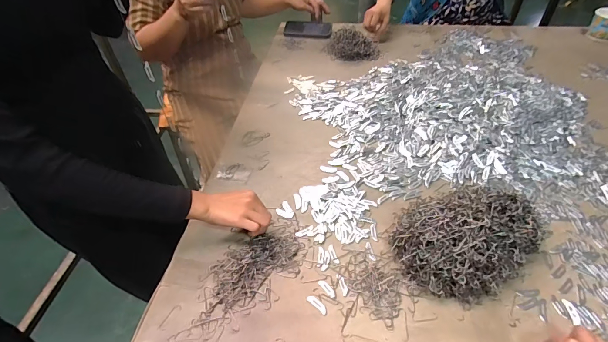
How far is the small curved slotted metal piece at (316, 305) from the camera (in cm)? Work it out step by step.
Opposite edges: (307, 296), (326, 313)
Physical size ≈ 3.9 cm
Apparent size = sqrt((326 - 307)^2 + (313 - 296)^2) = 25 px
Focal length ≈ 320 px
Depth = focal length * physical size / apparent size = 320 * 3.9 / 25 = 49.9 cm
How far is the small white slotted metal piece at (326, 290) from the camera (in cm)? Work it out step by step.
Opposite edges: (319, 280), (334, 298)
Physical size ≈ 3.7 cm
Apparent size = sqrt((334 - 319)^2 + (298 - 280)^2) = 23 px
Depth = focal length * physical size / apparent size = 320 * 3.7 / 23 = 51.5 cm
